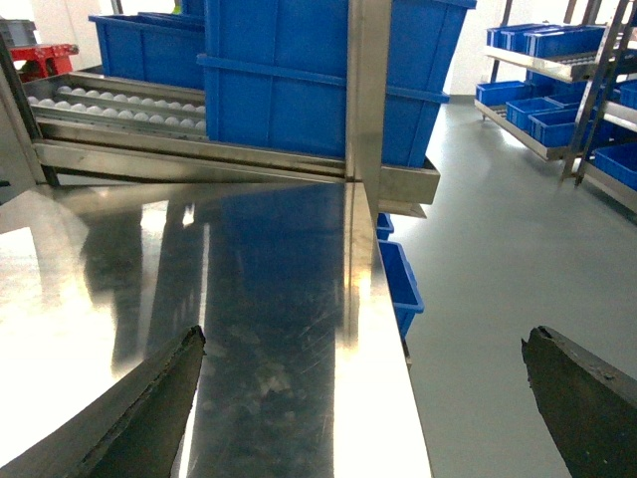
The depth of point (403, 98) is 75.9 centimeters.
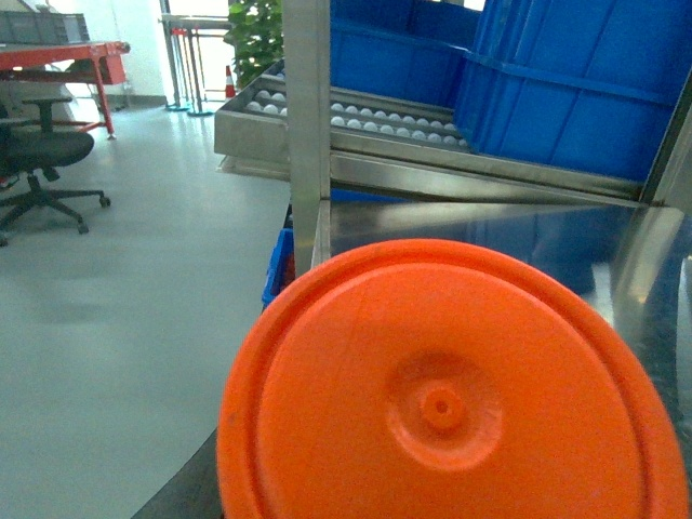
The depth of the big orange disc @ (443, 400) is 7.4 centimeters.
